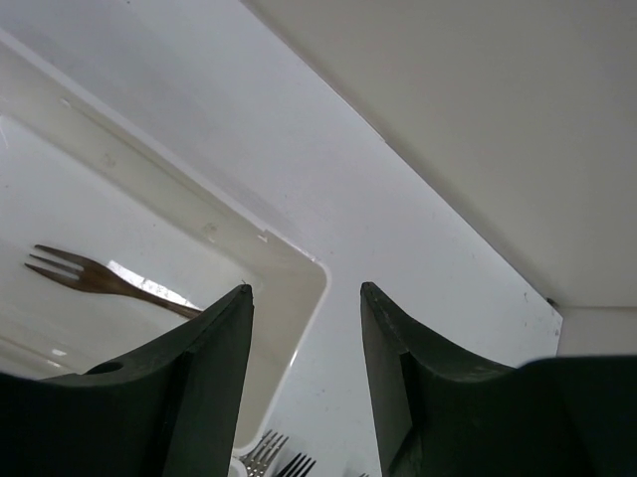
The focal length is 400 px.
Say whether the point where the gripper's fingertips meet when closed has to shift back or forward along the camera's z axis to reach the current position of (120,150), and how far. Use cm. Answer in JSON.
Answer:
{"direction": "forward", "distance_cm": 10.7}

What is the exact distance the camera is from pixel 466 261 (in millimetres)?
528

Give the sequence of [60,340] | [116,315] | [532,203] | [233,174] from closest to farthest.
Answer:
[60,340] < [116,315] < [233,174] < [532,203]

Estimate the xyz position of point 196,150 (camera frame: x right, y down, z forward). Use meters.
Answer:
(-0.111, -0.081, 0.351)

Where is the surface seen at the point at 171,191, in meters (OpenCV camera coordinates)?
(-0.106, -0.036, 0.280)

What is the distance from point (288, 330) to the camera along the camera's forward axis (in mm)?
297

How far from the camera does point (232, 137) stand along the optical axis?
37.1 cm

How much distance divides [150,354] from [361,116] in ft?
1.399

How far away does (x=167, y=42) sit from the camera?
1.151ft

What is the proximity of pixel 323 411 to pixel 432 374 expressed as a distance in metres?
0.350

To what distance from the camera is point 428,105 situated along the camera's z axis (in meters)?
0.418

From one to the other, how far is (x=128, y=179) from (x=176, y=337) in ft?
0.774

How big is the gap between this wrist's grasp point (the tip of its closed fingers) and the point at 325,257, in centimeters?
25.8

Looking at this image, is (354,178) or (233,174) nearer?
(233,174)

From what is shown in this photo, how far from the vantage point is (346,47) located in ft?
1.302

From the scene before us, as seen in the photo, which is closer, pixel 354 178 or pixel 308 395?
pixel 308 395

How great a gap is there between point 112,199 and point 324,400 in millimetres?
263

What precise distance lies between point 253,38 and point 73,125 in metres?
0.218

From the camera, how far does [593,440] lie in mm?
29

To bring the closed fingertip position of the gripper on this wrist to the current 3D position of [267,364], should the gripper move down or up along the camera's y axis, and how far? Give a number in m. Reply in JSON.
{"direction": "down", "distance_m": 0.072}

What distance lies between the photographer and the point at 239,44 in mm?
390

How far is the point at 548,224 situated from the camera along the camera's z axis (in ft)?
1.615

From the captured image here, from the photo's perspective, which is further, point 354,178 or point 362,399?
point 354,178

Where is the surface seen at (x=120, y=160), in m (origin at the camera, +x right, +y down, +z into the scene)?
(-0.137, -0.056, 0.269)

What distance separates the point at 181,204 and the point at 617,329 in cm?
63.0

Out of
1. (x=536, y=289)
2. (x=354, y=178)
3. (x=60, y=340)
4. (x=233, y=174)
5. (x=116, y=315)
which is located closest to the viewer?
(x=60, y=340)

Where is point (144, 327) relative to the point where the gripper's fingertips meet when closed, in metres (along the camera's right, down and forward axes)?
(-0.131, 0.048, 0.155)
